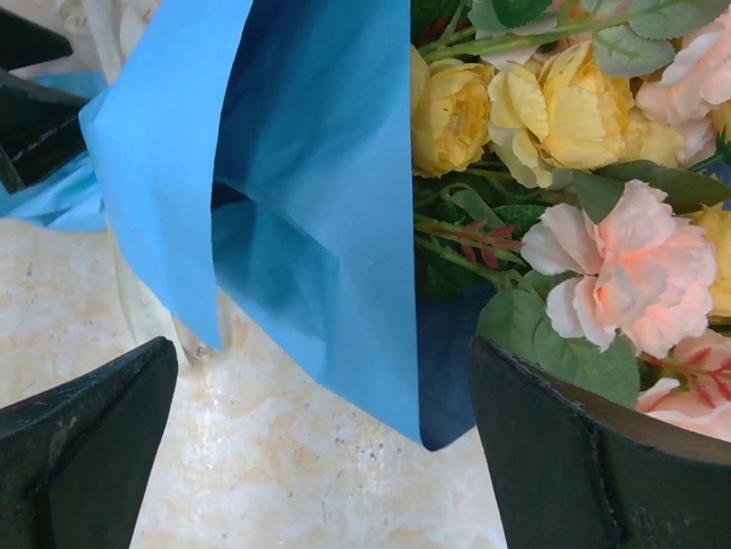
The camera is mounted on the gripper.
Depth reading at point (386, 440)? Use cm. 27.3
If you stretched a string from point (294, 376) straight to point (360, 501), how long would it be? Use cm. 7.8
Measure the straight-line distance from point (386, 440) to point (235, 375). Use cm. 9.8
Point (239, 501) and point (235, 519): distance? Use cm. 1.1
